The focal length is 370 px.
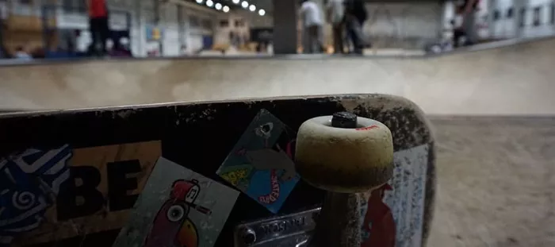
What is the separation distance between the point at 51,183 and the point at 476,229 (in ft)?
5.39

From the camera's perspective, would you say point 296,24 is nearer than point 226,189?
No

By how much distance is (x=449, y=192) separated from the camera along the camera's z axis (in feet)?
6.48

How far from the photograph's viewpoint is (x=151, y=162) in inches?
32.8

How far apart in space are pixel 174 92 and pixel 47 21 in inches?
408

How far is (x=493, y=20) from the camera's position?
14.9 metres

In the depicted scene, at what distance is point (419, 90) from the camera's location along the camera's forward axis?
421 cm

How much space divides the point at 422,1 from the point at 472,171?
23007 mm

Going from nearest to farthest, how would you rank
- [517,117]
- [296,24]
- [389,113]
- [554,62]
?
[389,113], [517,117], [554,62], [296,24]

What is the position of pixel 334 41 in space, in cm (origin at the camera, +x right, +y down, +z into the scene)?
(134, -190, 870)

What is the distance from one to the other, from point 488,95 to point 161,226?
13.4 feet

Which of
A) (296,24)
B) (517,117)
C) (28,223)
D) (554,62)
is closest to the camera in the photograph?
(28,223)

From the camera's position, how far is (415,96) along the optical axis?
13.4 ft

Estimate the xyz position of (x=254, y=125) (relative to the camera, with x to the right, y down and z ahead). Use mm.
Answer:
(-56, 6, 902)

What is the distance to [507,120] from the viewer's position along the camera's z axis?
10.9 ft

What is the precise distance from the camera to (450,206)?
1.85 m

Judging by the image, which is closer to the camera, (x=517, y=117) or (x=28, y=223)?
(x=28, y=223)

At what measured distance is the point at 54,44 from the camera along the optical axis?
12.0 metres

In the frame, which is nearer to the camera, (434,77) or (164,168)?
(164,168)

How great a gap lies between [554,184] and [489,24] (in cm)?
1565

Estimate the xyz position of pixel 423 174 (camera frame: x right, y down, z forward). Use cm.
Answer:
(45, 16, 115)

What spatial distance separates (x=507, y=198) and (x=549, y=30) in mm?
11508

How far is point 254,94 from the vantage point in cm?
423
